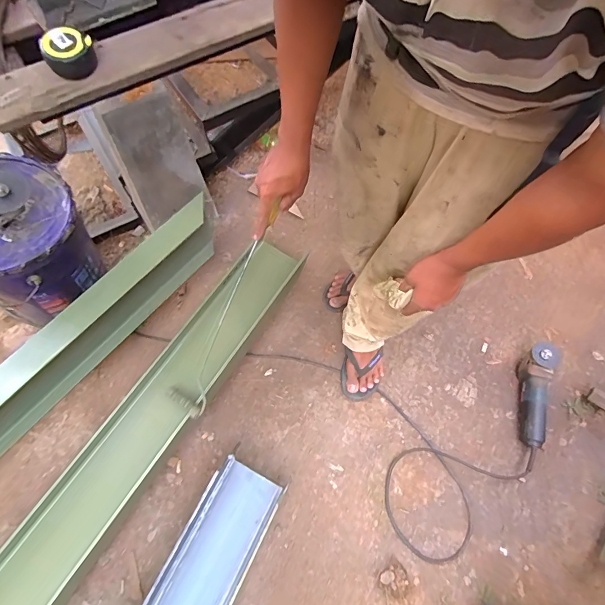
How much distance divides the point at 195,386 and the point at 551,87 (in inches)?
32.85

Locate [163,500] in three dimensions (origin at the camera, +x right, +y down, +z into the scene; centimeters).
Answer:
(-33.8, 47.9, 93.7)

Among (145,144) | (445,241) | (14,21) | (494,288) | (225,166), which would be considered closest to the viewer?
(445,241)

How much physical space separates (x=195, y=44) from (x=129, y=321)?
66.9 centimetres

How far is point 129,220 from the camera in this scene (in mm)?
1295

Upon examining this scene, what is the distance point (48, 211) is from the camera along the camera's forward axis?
2.842ft

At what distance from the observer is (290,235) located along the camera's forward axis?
4.282 ft

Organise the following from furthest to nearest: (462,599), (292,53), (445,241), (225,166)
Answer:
(225,166)
(462,599)
(445,241)
(292,53)

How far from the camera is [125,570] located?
0.873 m

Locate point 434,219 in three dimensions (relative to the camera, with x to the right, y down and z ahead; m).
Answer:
(0.202, -0.127, 0.592)

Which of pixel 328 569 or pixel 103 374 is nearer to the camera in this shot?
pixel 328 569

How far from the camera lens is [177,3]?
0.745m

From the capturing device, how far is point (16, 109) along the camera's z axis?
0.625 metres

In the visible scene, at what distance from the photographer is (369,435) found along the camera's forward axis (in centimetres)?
99.5

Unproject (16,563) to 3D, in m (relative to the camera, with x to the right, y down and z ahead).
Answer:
(-0.567, 0.517, 0.764)

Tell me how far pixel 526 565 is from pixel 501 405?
36.2 cm

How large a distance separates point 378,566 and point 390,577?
0.035m

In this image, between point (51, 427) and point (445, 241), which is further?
point (51, 427)

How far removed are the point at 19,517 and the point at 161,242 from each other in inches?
29.21

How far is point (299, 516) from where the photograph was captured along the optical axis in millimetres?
915

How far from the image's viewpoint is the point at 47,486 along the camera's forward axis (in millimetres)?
960

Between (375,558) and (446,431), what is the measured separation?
1.132 ft
